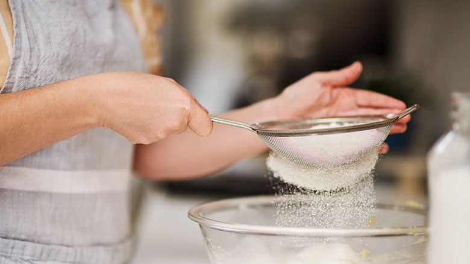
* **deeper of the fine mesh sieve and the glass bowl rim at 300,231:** The fine mesh sieve
